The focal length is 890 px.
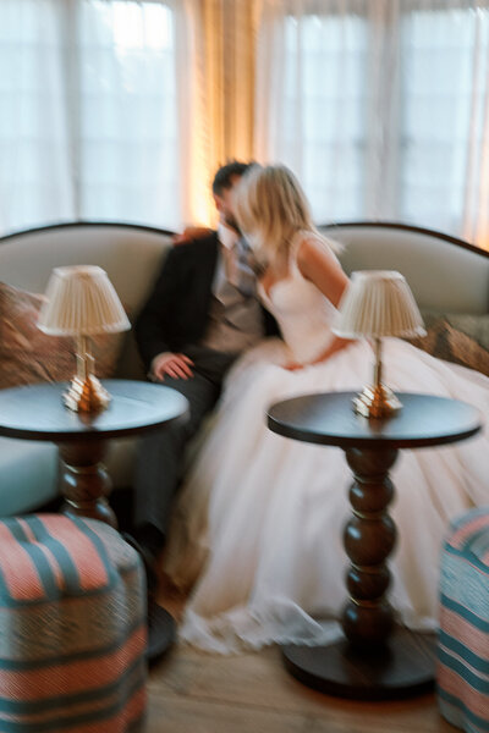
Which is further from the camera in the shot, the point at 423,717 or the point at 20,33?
the point at 20,33

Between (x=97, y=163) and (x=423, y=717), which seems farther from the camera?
(x=97, y=163)

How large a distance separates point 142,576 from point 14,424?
1.54 feet

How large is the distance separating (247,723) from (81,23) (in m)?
2.94

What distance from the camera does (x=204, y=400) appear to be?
2.86 metres

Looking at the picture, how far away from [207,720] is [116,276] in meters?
1.73

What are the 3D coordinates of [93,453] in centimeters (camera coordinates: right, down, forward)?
(-36, 21, 214)

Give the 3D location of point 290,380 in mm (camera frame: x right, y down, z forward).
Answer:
(135, 41, 2627)

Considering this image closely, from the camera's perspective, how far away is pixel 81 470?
2.15 metres

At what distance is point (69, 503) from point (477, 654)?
3.38 ft

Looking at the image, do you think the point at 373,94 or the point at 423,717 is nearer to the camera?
the point at 423,717

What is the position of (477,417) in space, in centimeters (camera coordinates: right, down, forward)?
(53, 12, 203)

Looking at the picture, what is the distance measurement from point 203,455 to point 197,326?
1.94ft

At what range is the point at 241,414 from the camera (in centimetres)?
260

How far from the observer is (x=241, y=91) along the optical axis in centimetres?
382

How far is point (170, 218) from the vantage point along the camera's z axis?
3881mm

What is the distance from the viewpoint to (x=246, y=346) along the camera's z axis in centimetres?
307

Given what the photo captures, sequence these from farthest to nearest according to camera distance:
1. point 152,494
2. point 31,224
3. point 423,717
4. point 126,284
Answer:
point 31,224 → point 126,284 → point 152,494 → point 423,717

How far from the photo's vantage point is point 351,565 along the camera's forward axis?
2.13 meters

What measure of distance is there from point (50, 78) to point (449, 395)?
2213 mm

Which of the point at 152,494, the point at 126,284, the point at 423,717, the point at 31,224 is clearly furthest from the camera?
the point at 31,224

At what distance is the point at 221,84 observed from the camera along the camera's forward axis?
3.83 meters

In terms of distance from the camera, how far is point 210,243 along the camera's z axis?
317 cm
